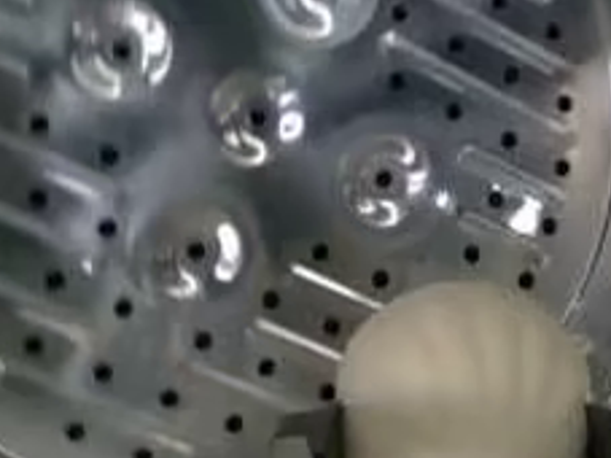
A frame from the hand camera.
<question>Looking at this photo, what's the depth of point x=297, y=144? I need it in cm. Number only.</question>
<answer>32.3</answer>
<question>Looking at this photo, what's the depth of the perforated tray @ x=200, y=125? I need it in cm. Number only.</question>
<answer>31.9</answer>
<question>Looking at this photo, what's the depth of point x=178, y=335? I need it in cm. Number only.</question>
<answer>32.2</answer>
